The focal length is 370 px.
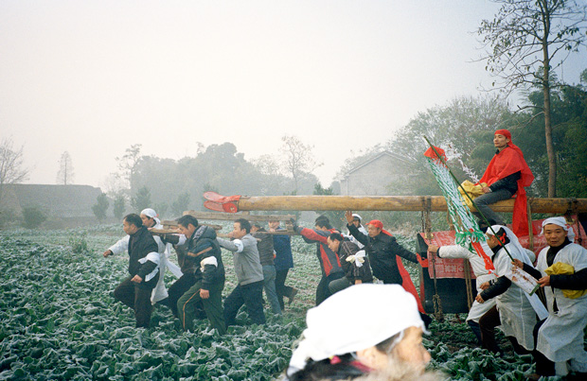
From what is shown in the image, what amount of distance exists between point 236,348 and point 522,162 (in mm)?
4933

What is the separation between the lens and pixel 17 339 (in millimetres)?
5250

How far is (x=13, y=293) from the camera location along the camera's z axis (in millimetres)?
7449

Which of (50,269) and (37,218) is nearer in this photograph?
(50,269)

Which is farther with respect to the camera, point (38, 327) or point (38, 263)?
point (38, 263)

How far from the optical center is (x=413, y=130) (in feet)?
103

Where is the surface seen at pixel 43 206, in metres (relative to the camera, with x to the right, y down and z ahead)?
(-14.94, 0.96, 22.02)

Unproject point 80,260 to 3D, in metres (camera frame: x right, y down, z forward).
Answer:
(-6.25, 2.06, 10.85)

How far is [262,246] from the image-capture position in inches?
302

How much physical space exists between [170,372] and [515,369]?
13.8ft

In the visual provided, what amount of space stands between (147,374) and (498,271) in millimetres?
4428

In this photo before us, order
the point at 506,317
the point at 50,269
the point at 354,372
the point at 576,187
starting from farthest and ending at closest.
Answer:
the point at 576,187 → the point at 50,269 → the point at 506,317 → the point at 354,372

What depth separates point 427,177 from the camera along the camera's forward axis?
2392 centimetres

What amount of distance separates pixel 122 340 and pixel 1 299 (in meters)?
3.75

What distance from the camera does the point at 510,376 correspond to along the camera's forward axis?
409cm

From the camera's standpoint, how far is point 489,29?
43.9 feet

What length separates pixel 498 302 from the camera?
15.5ft

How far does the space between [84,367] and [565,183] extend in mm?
16350

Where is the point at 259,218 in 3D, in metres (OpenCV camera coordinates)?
(-0.68, 0.57, 7.45)

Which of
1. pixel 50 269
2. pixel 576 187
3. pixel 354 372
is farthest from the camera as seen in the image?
pixel 576 187

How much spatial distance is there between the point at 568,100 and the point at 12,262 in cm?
2178

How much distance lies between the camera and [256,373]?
4.67 metres

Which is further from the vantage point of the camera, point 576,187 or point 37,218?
point 37,218
